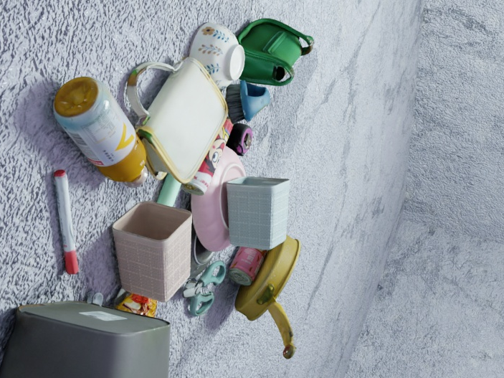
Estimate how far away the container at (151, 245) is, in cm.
94.6
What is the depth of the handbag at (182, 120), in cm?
94.3
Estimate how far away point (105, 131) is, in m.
0.767
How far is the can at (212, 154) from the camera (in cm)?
107.4
